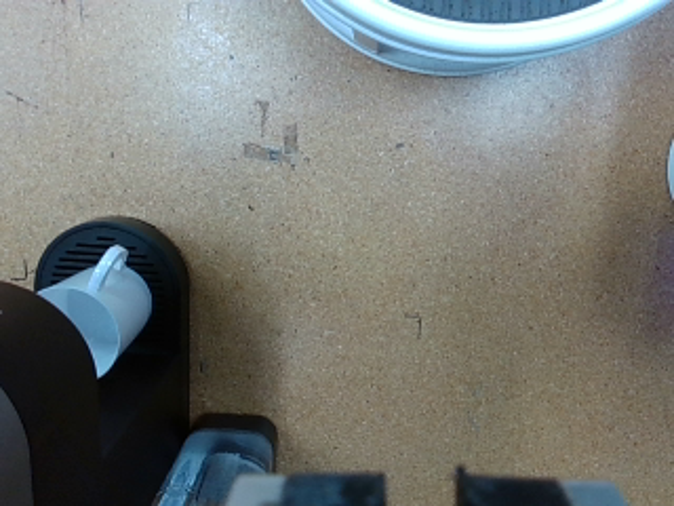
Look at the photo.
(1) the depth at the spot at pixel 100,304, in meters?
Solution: 0.445 meters.
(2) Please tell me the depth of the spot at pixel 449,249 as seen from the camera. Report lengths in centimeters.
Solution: 54.3 centimeters.
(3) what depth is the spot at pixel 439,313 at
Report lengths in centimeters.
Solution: 55.6 centimeters.
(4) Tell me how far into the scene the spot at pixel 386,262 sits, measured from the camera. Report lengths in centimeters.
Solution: 54.7 centimeters.
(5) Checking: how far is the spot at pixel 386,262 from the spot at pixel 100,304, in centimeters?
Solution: 22.9 centimeters.
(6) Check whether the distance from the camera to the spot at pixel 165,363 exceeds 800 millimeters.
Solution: No.
